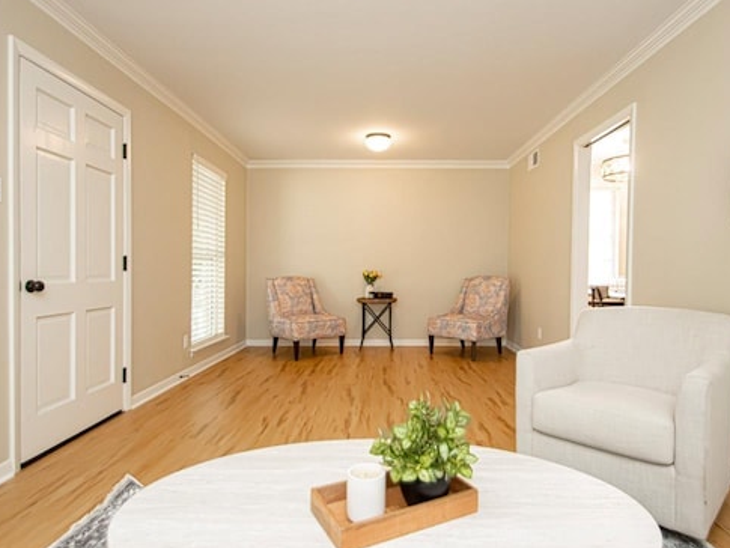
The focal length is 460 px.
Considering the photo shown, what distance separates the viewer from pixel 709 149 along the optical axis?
2.27 meters

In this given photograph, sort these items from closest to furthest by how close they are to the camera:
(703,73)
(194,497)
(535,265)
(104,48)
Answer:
(194,497), (703,73), (104,48), (535,265)

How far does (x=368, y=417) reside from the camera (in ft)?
10.3

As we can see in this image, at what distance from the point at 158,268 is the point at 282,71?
1826mm

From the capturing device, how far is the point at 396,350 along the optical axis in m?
5.76

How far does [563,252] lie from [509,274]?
1.74 metres

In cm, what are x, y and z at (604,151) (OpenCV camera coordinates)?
(295, -151, 555)

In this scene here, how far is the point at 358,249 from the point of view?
20.0ft

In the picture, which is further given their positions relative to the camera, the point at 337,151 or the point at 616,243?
the point at 616,243

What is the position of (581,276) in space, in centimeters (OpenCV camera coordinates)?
(188, 2, 392)

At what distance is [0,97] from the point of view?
2.25 metres

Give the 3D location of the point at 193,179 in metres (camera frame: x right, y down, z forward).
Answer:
(-1.63, -0.90, 4.51)

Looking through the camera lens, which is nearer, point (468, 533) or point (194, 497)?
point (468, 533)

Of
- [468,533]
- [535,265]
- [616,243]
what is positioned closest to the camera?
[468,533]

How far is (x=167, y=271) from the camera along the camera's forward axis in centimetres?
397

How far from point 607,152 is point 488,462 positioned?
17.5 feet

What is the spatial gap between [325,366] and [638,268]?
10.0 feet

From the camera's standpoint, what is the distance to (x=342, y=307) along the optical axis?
613cm

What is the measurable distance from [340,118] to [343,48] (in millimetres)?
1346

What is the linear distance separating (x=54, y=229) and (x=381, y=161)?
4063mm

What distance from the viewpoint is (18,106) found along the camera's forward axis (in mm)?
2342

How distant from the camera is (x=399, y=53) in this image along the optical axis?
9.91ft

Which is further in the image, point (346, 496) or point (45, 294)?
point (45, 294)
